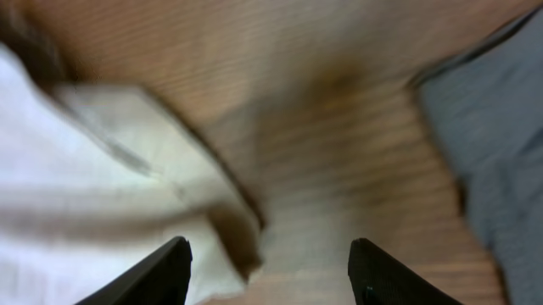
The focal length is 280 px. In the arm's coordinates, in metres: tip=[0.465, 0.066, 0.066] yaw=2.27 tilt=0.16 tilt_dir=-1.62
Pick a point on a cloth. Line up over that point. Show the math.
Cloth: pixel (481, 89)
Going straight down, the gripper lands at: (284, 172)
Error right in the image ≈ 0.094 m
Error up in the image ≈ 0.050 m
Image right, in the arm's axes = (cos(yaw), sin(yaw)) = (cos(2.27), sin(2.27)) = (-0.644, 0.765)
Image up, in the arm's axes = (-sin(yaw), cos(yaw)) = (-0.765, -0.644)
Move = error right × image right + error up × image up = 0.094 × (-0.644, 0.765) + 0.050 × (-0.765, -0.644) = (-0.099, 0.040) m
Target = tip + move = (0.465, 0.066) + (-0.099, 0.040) = (0.366, 0.106) m
Length of the move = √((-0.099)² + 0.040²) = 0.107 m
Lined up already (within 0.02 m)? 0.107 ≥ 0.02, so no
